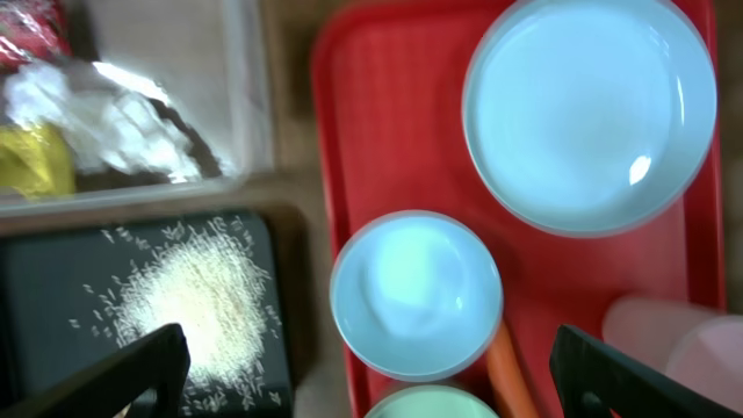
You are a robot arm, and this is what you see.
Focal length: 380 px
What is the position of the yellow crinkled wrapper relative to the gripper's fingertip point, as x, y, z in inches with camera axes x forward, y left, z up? (6.3, 9.0, 2.5)
